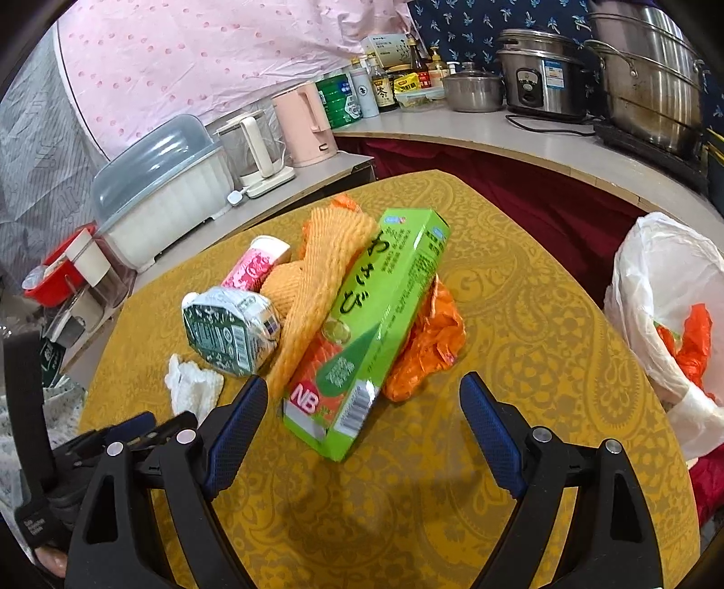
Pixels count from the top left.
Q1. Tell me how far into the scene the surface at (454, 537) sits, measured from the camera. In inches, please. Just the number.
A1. 4.3

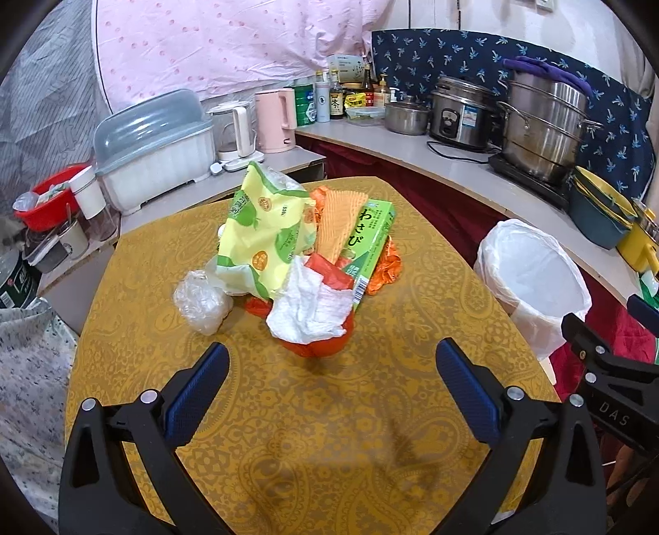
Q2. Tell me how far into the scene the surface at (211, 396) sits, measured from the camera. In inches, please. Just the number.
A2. 3.3

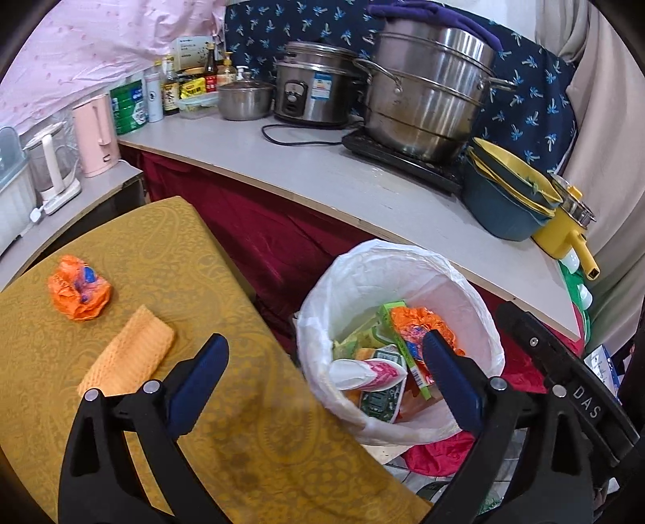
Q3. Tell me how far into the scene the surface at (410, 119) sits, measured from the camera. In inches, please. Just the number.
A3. 16.2

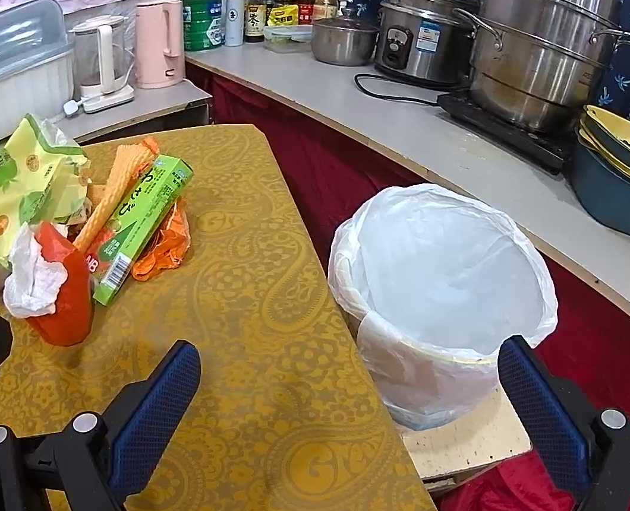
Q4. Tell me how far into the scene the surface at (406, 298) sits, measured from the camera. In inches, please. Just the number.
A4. 21.0

